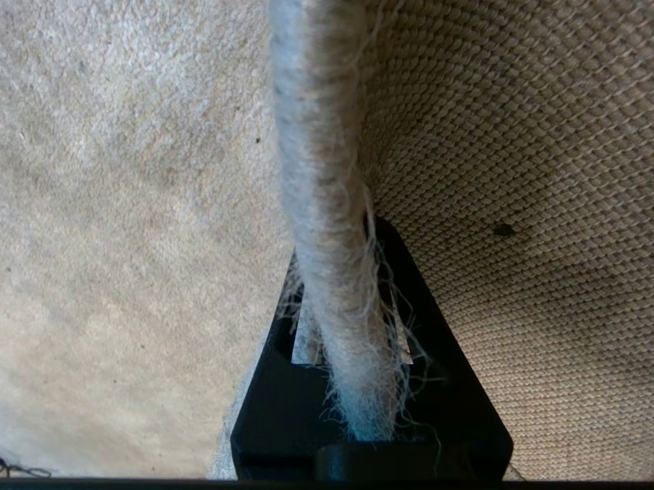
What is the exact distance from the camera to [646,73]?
0.450ft

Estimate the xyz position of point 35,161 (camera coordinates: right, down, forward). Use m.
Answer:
(-0.175, -0.050, 0.262)

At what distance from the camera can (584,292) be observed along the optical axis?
192mm

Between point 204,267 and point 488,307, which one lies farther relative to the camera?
point 204,267

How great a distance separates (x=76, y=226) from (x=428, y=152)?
24.5 cm

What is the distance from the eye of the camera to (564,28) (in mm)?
136

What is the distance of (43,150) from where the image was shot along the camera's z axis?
9.95 inches

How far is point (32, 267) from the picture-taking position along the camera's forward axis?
0.353 meters

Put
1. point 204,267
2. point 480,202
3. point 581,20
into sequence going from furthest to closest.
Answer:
point 204,267
point 480,202
point 581,20

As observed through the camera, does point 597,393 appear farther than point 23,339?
No

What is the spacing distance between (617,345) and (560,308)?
34 mm

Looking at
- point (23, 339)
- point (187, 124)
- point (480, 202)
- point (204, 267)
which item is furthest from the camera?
point (23, 339)

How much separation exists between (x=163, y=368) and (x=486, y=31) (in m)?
0.384

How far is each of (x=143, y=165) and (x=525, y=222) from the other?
0.632 ft

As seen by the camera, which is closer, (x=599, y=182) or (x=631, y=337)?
(x=599, y=182)

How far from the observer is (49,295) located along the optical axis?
0.378m

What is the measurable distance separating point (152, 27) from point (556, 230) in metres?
0.183

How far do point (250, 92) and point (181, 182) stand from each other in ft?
0.244

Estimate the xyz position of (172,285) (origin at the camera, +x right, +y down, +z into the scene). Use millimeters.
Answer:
(-110, 29, 315)

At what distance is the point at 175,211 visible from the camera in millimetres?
262

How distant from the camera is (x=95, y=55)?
201mm

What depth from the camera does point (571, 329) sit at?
205 mm

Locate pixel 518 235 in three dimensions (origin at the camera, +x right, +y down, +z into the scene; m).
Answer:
(0.076, -0.004, 0.181)
